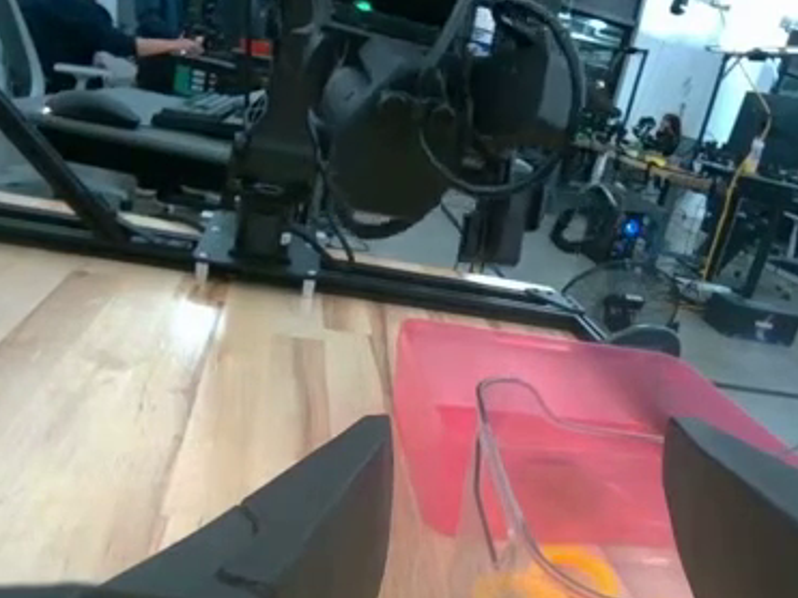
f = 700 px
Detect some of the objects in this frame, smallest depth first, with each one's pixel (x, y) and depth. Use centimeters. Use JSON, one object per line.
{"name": "orange ring", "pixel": [590, 568], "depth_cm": 39.5}
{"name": "black desk", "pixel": [158, 158], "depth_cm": 99.6}

